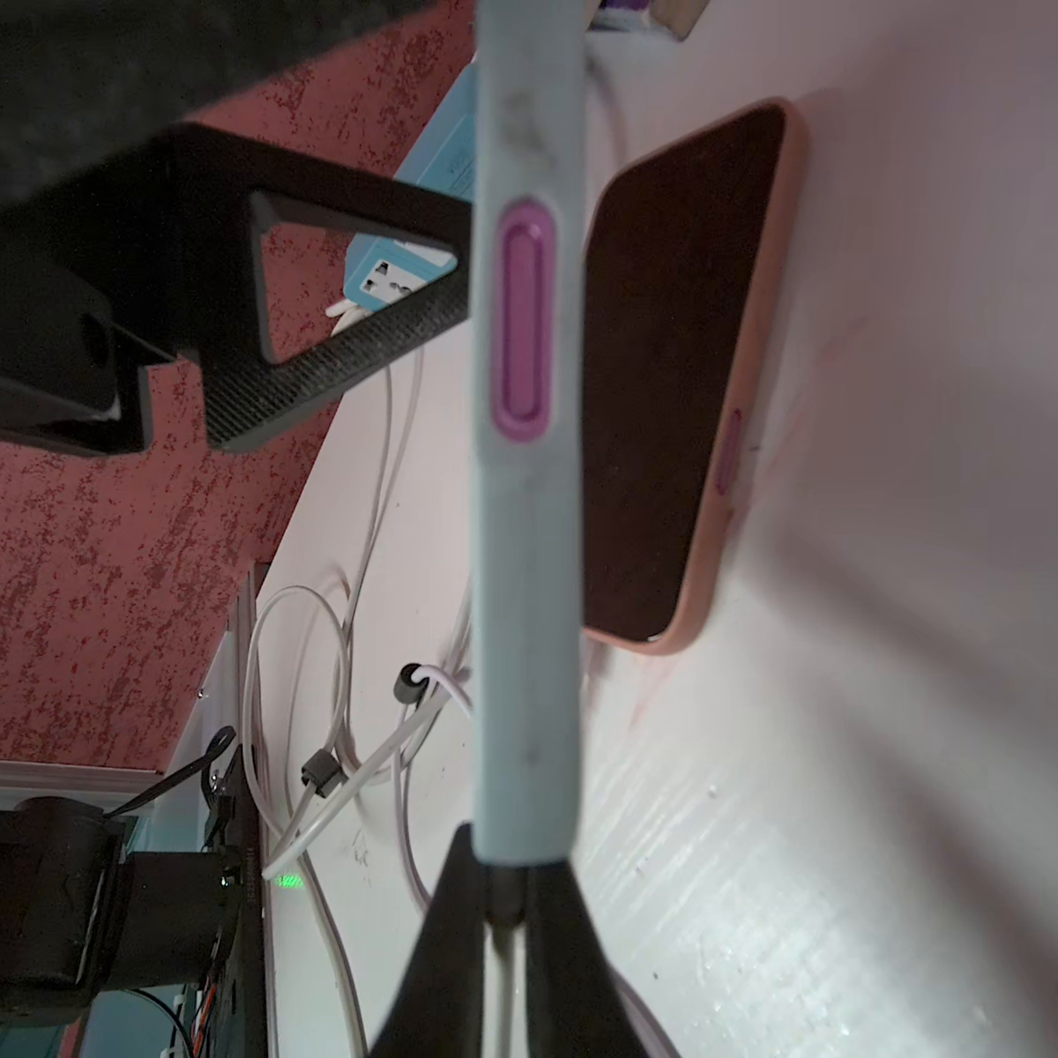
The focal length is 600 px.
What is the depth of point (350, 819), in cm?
28.5
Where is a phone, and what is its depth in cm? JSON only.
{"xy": [688, 244], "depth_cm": 17.8}
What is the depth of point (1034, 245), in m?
0.113
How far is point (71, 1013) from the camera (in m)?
0.282
